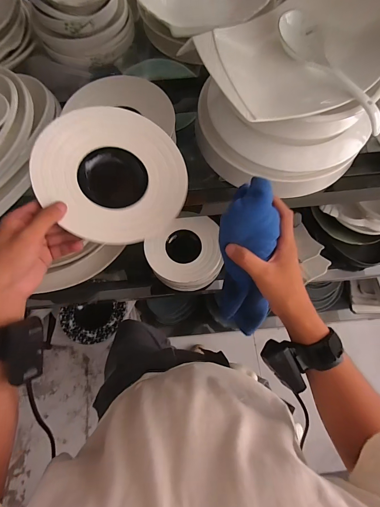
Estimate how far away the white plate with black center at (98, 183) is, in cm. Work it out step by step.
Endpoints: (29, 175), (187, 175)
True span: about 21.4 cm
Span in pixels = 187 - 29 = 158 px
Focal length: about 280 px
Distance = focal length * true span / span in pixels = 280 * 21.4 / 158 = 37.9 cm
